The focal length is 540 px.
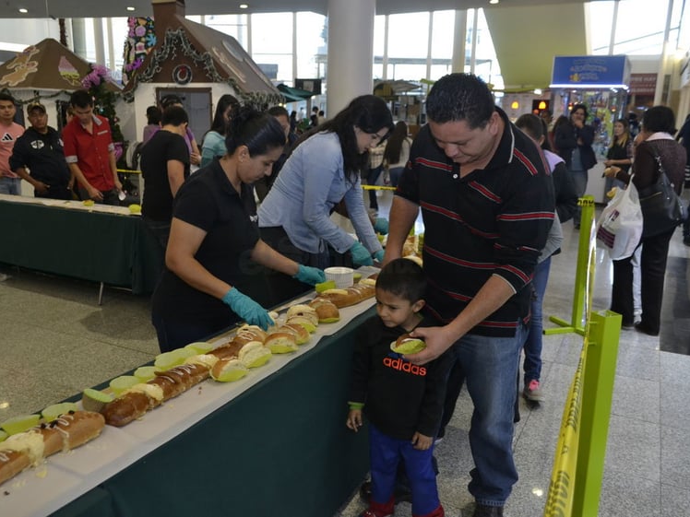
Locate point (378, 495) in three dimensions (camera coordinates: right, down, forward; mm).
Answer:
(129, 913, 2081)

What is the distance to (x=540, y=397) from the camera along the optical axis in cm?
312

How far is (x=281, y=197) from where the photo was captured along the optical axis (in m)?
2.59

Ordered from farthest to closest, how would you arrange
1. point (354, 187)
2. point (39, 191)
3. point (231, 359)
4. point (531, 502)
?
1. point (39, 191)
2. point (354, 187)
3. point (531, 502)
4. point (231, 359)

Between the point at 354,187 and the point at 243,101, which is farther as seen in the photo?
the point at 243,101

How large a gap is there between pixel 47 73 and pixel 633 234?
964cm

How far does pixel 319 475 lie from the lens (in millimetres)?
1883

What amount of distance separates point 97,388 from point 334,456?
2.90ft

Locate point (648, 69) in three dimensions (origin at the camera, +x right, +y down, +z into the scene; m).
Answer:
(9.95, -6.20, 17.97)

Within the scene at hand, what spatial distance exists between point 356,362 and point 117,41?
23.7 meters

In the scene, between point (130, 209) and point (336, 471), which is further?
point (130, 209)

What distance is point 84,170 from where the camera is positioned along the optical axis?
506 cm

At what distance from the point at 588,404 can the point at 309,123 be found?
605 inches

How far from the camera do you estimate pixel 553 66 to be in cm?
1126

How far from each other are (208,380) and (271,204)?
1224 mm

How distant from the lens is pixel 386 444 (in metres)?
1.98

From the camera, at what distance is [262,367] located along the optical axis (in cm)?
165

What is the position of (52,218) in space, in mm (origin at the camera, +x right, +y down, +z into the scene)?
(-2538, -344, 4591)

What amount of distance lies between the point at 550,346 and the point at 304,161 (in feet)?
8.23

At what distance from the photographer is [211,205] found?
1.88 metres

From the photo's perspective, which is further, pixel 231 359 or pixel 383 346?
pixel 383 346

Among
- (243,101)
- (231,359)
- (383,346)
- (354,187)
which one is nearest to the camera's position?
(231,359)

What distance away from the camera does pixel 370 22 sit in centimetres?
632
